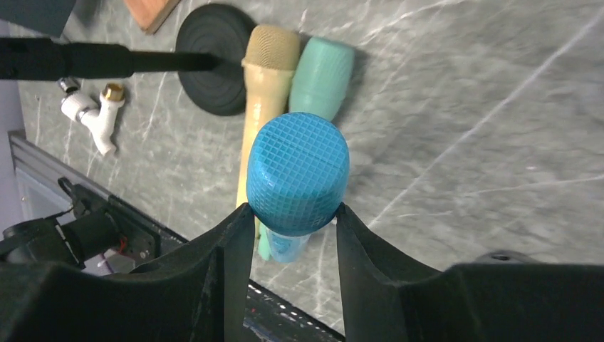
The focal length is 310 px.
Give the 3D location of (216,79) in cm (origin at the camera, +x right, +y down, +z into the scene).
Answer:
(-9.0, -8.9, 30.6)

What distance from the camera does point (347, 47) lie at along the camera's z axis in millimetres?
235

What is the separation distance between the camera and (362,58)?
25.8cm

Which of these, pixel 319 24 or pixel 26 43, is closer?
pixel 26 43

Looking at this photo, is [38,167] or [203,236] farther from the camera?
[38,167]

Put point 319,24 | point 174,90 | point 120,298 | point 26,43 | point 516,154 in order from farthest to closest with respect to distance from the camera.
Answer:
point 174,90 → point 319,24 → point 516,154 → point 26,43 → point 120,298

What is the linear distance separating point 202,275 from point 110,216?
19.63 inches

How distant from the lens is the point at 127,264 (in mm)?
516

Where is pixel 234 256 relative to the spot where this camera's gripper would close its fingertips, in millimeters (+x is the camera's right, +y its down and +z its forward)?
(-17, 9, -52)

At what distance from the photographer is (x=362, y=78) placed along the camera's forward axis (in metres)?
0.263

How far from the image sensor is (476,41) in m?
0.219

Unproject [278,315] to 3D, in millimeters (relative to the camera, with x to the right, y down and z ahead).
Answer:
(-36, 184, 390)

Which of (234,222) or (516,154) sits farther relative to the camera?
(516,154)

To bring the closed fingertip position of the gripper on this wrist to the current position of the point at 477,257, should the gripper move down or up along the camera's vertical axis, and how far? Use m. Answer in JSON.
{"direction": "down", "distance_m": 0.056}

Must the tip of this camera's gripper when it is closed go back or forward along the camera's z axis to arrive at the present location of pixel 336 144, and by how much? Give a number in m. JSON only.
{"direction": "back", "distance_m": 0.036}

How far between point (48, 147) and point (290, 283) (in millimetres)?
493

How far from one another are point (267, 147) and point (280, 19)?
211mm

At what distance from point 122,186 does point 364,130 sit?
0.387 meters

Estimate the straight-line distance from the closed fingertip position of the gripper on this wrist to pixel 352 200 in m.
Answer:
0.158

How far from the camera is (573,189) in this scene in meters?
0.219

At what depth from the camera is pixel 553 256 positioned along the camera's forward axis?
23.7cm

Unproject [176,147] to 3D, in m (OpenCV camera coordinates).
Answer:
(-0.165, -0.027, 0.388)

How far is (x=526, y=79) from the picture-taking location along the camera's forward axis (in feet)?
0.698

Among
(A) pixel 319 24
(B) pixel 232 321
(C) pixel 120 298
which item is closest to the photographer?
(C) pixel 120 298

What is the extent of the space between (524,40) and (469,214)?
5.31 inches

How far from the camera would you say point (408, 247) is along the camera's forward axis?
0.287 meters

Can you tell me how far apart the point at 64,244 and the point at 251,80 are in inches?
14.14
